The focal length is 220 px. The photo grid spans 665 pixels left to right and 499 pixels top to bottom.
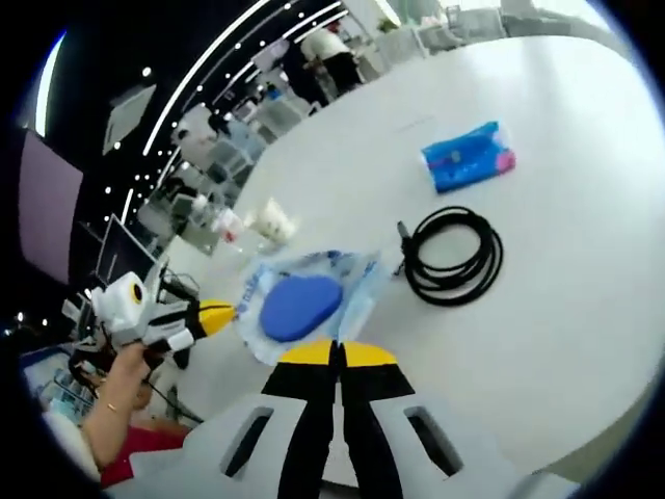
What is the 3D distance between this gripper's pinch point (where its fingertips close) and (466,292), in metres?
0.125

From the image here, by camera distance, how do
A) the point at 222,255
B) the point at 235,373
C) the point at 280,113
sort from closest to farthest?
the point at 235,373 → the point at 222,255 → the point at 280,113

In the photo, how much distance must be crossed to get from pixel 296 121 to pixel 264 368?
235.0cm

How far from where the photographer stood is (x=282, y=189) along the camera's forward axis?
1.884 ft

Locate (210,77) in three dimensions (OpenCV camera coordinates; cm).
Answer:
(-278.6, -370.4, 318.3)

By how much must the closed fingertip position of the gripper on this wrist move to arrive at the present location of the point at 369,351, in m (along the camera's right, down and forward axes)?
(0.004, -0.006, -0.035)

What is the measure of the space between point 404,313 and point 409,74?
2.744 feet

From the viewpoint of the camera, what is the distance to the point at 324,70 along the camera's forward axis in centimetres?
187.2

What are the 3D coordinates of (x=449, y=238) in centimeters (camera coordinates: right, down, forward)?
(12.6, -0.8, 22.4)

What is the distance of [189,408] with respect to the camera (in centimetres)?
31.2

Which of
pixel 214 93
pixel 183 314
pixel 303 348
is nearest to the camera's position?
pixel 303 348

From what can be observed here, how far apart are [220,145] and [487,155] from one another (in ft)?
9.799

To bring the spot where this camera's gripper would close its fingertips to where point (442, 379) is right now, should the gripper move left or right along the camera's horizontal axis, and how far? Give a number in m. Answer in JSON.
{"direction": "right", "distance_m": 0.081}

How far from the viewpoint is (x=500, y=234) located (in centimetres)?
18.7

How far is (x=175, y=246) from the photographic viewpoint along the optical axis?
161.1 centimetres

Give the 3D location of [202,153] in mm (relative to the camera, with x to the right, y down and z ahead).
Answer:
(-2042, -1397, 2681)

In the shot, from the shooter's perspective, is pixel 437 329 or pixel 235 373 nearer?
pixel 437 329

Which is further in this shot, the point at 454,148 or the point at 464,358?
the point at 454,148

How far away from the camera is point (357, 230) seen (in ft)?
1.043

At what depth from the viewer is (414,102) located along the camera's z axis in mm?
449

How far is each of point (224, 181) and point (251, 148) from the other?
612 millimetres

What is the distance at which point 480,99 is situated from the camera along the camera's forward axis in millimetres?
314

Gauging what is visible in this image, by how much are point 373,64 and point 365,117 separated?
233.2cm

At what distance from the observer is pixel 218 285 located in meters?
0.504

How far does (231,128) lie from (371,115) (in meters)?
2.669

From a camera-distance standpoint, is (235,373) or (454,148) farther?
(235,373)

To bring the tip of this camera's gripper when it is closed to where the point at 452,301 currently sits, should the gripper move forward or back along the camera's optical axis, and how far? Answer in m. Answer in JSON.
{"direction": "forward", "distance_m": 0.055}
